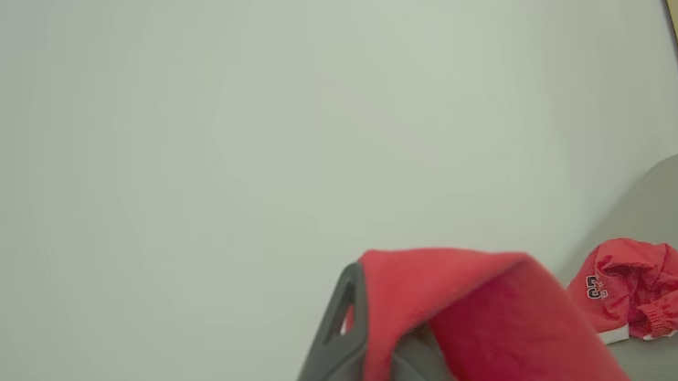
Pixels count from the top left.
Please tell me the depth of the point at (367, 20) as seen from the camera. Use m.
0.684 metres.
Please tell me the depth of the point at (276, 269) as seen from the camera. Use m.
0.547 metres.
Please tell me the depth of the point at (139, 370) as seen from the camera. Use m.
0.447 metres.
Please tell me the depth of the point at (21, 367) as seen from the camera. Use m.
0.396 metres.
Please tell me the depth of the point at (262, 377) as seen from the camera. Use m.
0.517 metres.
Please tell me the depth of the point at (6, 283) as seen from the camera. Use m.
0.400 metres.
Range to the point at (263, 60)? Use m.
0.579 metres.
